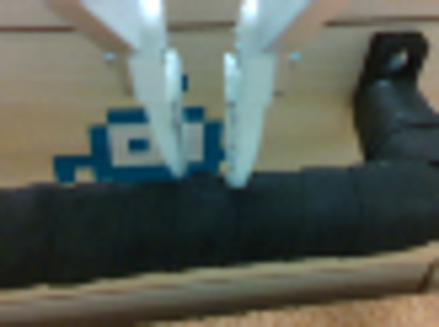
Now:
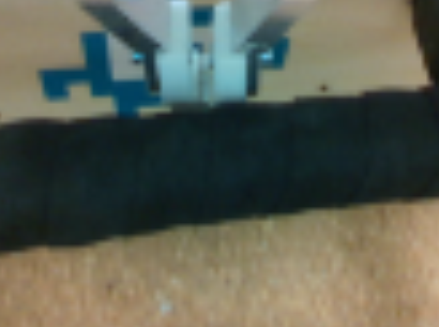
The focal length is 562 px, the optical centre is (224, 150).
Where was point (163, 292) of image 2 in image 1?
out of view
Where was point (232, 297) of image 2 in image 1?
out of view
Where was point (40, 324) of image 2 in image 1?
out of view
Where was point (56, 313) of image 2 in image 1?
out of view
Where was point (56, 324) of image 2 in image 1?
out of view
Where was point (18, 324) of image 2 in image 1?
out of view
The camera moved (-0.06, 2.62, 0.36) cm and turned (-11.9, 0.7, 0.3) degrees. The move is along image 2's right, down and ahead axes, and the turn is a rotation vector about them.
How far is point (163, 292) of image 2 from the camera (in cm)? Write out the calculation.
In image 1: out of view, so can't triangulate
Depth by eye ~ 27.5 cm
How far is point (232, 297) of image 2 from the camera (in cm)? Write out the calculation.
In image 1: out of view, so can't triangulate
Depth by eye ~ 27.7 cm
